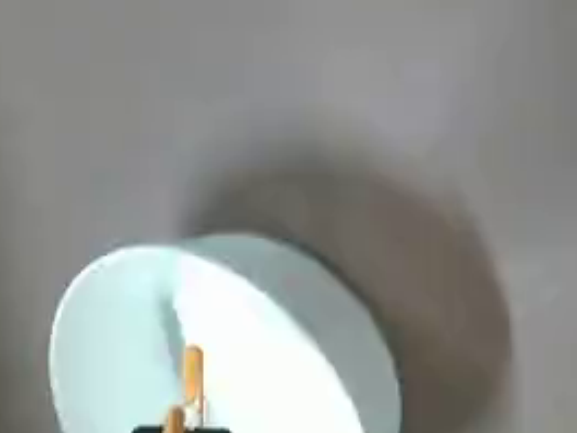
Operator: Where along the depth axis is the point at [486, 243], counting from the camera?
Robot: It's about 24 cm away.
Operator: Is it the point at [267, 141] or the point at [29, 302] that's farther from the camera?
Robot: The point at [29, 302], I'd say.
Operator: What's the distance to the point at [151, 171] from the camera position?
Robot: 29 cm from the camera.
Operator: From the camera's point of view, which is nearer: the point at [127, 99] or the point at [569, 60]?
Robot: The point at [569, 60] is nearer.
Operator: Give an estimate of the distance between the point at [569, 60] and the point at [486, 243].
Robot: Around 6 cm.
